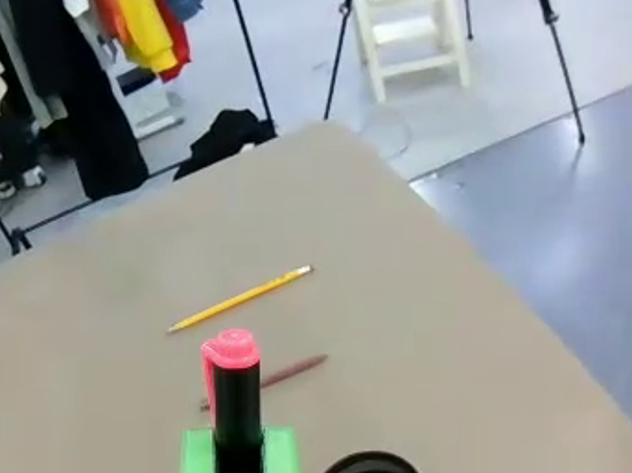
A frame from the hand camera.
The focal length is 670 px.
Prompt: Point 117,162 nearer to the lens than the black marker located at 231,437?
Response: No

